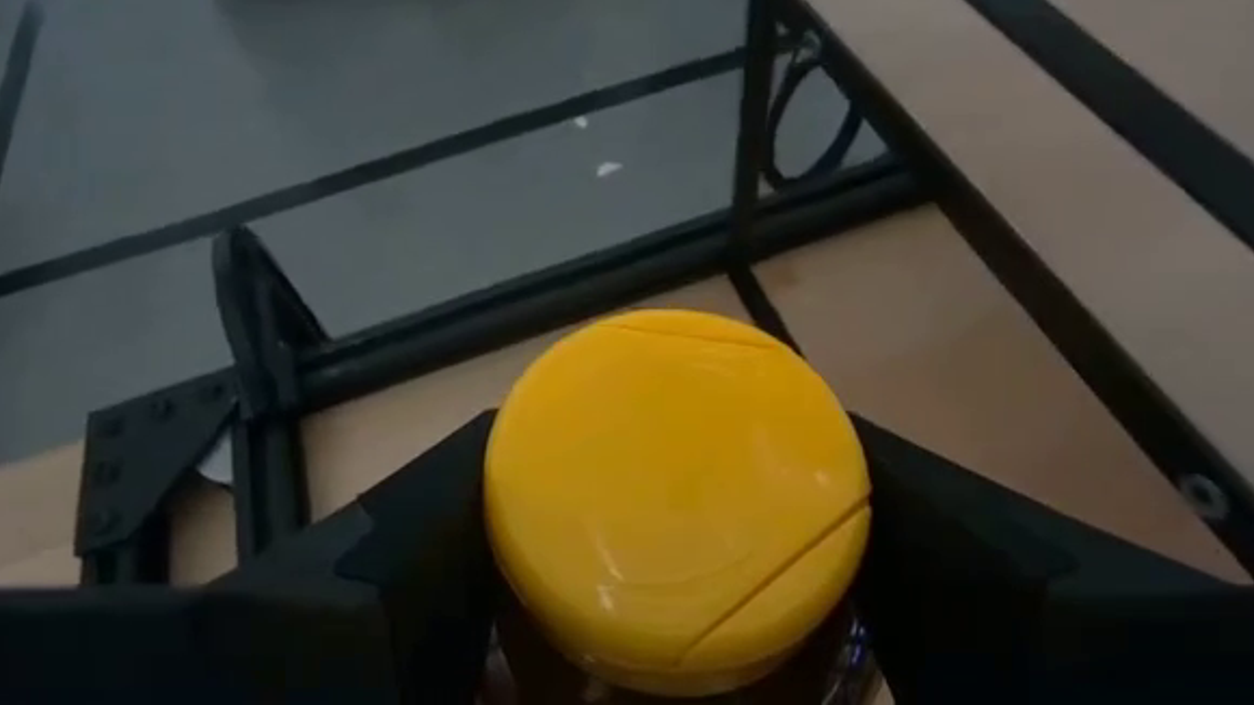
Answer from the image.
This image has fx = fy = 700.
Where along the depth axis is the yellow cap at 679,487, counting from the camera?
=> It's 7.9 cm away.
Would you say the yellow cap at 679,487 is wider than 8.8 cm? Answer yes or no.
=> No.
